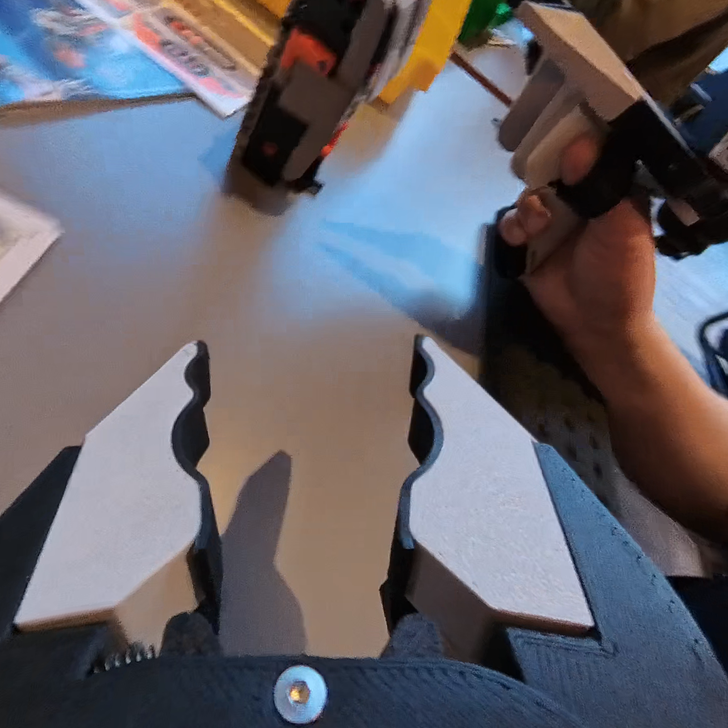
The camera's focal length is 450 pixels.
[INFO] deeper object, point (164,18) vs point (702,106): point (702,106)
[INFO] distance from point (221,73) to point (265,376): 22.8 centimeters
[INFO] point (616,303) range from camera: 29.0 centimeters
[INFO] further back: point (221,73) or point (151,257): point (221,73)
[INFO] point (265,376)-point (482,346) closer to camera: point (265,376)
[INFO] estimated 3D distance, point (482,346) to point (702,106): 104.6 centimeters
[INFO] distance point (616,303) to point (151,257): 26.4 centimeters
